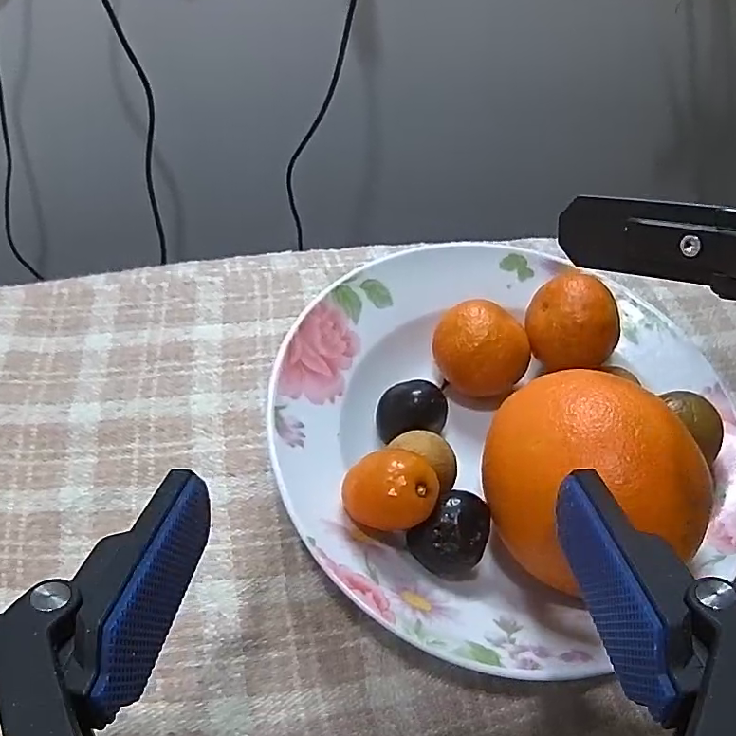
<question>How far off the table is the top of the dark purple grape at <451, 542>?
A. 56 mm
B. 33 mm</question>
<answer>B.</answer>
